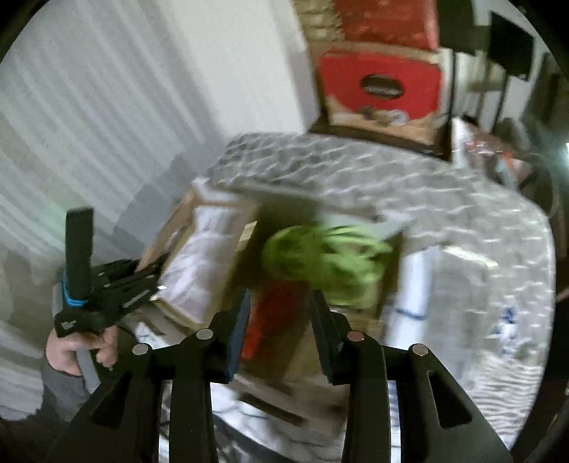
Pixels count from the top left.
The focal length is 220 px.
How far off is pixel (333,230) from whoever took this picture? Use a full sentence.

Pixel (333,230) appears at a camera distance of 192 millimeters.

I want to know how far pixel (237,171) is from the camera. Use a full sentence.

From the lens, pixel (237,171) is about 338 millimeters away.

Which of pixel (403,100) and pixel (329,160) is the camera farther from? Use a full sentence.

Between pixel (403,100) and pixel (329,160), the more distant from the lens is pixel (403,100).

